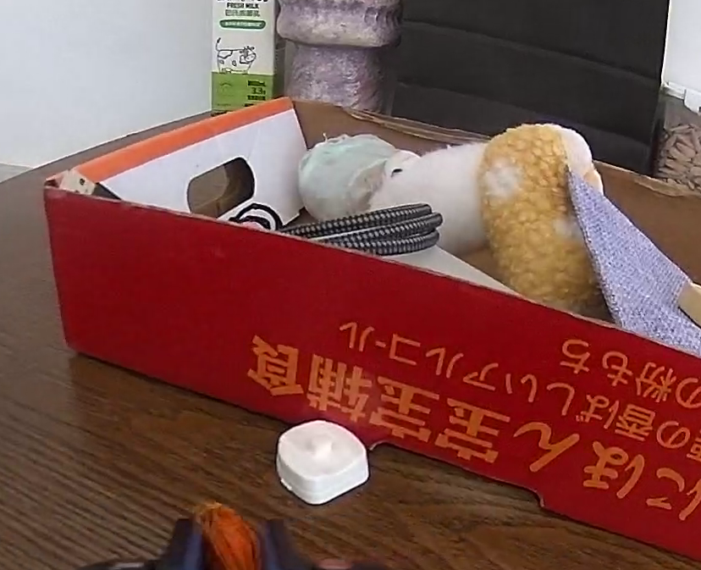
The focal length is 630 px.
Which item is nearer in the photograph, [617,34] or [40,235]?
[40,235]

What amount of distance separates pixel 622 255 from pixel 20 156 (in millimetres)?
1025

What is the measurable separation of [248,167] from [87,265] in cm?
14.4

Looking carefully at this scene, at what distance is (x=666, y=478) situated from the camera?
0.548 ft

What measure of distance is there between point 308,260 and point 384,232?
0.063 m

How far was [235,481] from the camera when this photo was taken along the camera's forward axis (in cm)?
18.7

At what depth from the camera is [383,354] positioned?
18.5 centimetres

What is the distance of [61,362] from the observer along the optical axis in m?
0.232

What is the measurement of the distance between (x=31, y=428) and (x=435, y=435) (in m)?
0.138

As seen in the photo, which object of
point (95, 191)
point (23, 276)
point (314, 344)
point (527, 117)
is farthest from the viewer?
point (527, 117)

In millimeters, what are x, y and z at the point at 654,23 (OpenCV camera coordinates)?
(283, -243, 489)

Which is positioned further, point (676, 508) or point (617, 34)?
point (617, 34)

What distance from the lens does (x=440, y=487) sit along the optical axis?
19.6cm

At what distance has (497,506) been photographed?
0.191m

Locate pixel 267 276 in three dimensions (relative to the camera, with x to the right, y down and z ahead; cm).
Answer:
(-2.4, -0.3, 18.6)

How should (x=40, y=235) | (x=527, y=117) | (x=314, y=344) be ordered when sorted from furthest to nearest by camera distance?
1. (x=527, y=117)
2. (x=40, y=235)
3. (x=314, y=344)

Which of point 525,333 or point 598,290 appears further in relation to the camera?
point 598,290

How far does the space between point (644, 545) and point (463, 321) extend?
0.329ft

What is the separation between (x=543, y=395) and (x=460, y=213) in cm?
13.7

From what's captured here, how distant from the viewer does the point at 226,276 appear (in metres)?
0.192

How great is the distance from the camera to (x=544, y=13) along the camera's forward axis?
1.745 feet

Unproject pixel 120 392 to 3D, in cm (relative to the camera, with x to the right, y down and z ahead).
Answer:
(-8.4, 3.9, 21.9)

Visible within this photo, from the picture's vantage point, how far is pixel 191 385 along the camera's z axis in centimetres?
22.0
